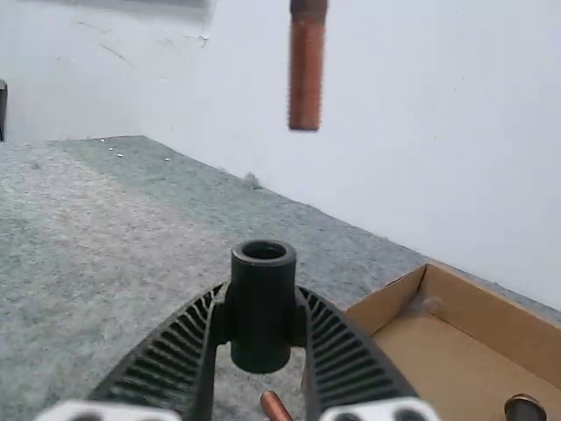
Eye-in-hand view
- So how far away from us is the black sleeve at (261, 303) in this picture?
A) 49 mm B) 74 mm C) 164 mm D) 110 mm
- D
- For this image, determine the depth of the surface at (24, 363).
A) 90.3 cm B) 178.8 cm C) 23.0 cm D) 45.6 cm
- C
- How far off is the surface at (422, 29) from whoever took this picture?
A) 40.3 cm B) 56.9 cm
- A
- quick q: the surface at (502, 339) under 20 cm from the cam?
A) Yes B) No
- B
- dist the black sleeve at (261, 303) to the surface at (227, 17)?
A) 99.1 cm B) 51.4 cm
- B
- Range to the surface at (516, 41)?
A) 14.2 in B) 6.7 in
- A
